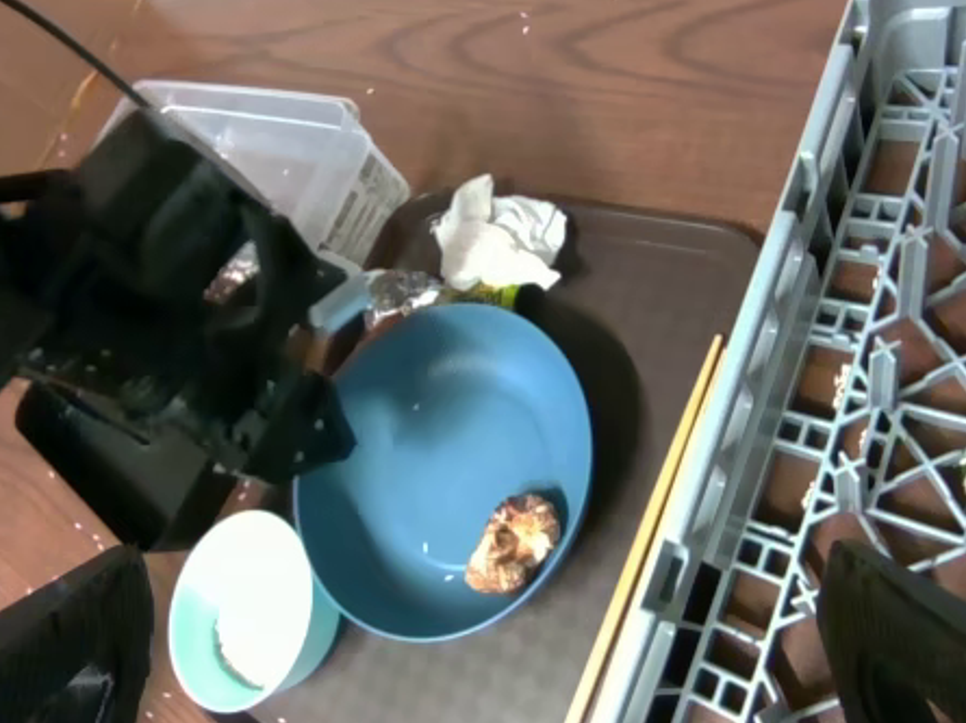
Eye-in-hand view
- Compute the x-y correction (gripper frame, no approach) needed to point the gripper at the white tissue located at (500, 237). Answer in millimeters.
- The gripper should go 4 millimeters right and 63 millimeters down.
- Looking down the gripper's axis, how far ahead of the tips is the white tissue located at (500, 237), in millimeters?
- 401 millimeters more.
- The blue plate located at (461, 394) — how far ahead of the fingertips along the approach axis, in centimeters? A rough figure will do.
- Approximately 35 centimeters.
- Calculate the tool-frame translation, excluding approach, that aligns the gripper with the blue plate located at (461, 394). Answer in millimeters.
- In the gripper frame, pointing the fingers straight at the blue plate located at (461, 394) calls for a shift of 22 millimeters left and 155 millimeters down.
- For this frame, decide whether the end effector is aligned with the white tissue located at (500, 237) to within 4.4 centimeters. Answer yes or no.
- no
